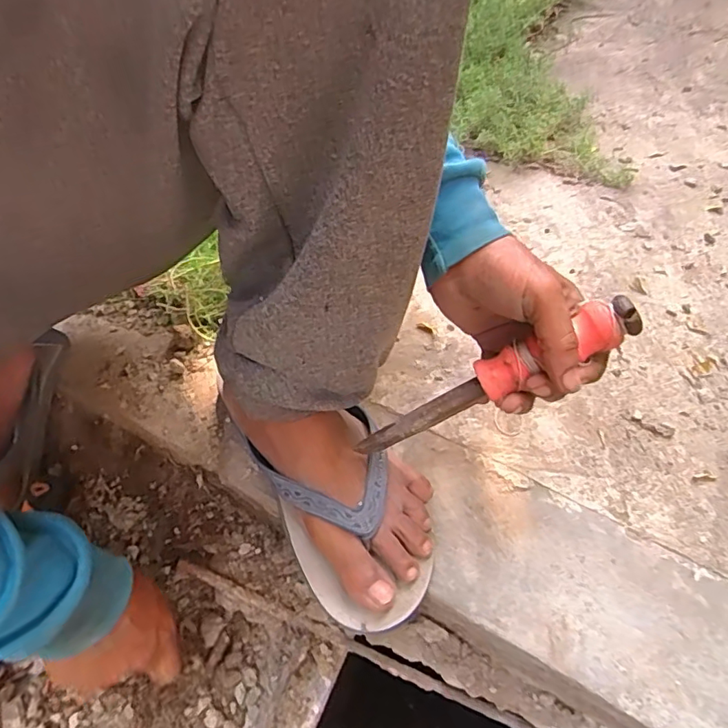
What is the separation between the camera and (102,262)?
0.349 meters

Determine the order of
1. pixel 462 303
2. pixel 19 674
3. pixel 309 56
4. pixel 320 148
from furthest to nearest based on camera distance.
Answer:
pixel 19 674 > pixel 462 303 > pixel 320 148 > pixel 309 56

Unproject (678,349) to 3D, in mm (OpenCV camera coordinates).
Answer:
(323, -15, 538)

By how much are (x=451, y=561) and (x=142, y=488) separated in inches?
12.05

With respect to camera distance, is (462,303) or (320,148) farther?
(462,303)

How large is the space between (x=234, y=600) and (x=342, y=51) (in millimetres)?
440

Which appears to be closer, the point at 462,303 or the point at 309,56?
the point at 309,56

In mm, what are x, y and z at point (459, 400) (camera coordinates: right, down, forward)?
(65, 25, 353)

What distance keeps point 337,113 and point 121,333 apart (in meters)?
0.400

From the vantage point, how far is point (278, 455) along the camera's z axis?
1.265 feet

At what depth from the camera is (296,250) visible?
29.9cm

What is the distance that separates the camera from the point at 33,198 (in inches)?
10.99

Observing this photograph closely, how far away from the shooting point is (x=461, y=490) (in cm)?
43.1

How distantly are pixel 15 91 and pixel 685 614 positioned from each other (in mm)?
512

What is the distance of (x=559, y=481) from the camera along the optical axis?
1.435ft

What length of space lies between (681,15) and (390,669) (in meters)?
1.392

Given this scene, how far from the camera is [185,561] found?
18.42 inches

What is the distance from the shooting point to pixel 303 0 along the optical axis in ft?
0.632

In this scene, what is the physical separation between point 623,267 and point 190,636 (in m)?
0.598

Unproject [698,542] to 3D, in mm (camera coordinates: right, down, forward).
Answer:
(263, 140, 411)

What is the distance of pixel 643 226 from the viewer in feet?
2.186

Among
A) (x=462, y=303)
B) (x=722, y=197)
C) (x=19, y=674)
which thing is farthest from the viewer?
(x=722, y=197)
